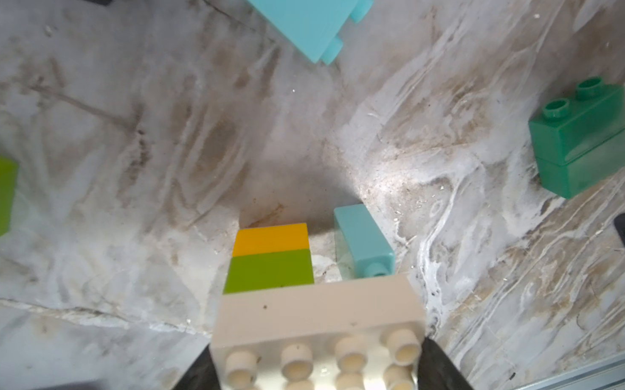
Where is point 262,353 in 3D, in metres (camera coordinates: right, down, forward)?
(-0.014, 0.042, 0.082)

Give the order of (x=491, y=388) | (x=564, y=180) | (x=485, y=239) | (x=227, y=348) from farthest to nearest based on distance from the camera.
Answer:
(x=491, y=388) > (x=485, y=239) > (x=564, y=180) > (x=227, y=348)

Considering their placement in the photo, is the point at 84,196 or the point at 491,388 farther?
the point at 491,388

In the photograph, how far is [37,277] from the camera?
13.1 cm

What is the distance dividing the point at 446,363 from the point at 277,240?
0.237 feet

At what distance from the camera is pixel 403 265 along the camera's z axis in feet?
0.514

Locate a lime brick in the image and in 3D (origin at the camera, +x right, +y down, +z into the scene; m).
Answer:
[269,270], at (-0.016, 0.026, 0.105)

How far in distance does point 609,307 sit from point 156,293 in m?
0.298

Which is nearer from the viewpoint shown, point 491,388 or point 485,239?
point 485,239

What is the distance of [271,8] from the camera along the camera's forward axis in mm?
88

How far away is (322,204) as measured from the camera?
135 mm

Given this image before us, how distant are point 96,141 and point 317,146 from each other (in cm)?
8.5

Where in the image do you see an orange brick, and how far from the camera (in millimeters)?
(271, 239), 121 millimeters

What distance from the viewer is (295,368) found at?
81 millimetres

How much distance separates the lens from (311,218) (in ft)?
0.450

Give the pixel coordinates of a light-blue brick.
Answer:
(363, 244)

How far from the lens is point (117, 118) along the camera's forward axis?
0.109 meters

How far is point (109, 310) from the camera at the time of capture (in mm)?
143

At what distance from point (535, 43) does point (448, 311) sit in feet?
0.467

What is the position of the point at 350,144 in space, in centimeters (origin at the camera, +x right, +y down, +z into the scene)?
(1.7, -2.1, 12.5)
